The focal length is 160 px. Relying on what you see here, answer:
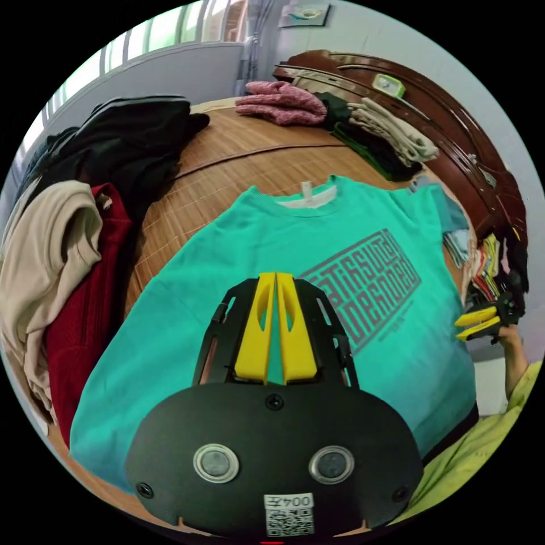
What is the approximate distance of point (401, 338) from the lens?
0.22 meters

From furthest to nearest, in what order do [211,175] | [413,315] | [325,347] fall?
[211,175]
[413,315]
[325,347]

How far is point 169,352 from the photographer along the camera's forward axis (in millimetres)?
169

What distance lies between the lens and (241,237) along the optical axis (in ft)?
0.82

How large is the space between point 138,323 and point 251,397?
0.22 m

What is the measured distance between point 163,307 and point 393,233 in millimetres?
479

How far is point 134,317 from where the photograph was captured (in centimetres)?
17.0

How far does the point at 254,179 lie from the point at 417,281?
43.1 cm

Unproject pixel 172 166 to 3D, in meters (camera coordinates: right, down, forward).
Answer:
(-0.230, -0.249, 0.264)

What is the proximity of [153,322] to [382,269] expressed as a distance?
15.56 inches

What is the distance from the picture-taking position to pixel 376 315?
0.766 feet

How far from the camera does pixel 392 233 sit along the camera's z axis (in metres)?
0.31

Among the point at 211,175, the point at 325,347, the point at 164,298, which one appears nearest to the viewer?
the point at 325,347

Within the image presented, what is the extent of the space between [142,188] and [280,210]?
276 millimetres

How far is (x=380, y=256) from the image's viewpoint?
280mm

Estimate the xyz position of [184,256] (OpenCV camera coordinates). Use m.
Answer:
(-0.133, -0.030, 0.215)

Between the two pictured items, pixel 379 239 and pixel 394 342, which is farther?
pixel 379 239

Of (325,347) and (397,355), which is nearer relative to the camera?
(325,347)

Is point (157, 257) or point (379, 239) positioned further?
point (379, 239)

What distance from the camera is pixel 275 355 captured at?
0.19m

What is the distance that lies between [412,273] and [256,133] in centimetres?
61.1

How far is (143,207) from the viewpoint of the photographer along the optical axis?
0.781ft

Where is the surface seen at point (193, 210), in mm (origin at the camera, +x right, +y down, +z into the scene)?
(-153, -126, 264)
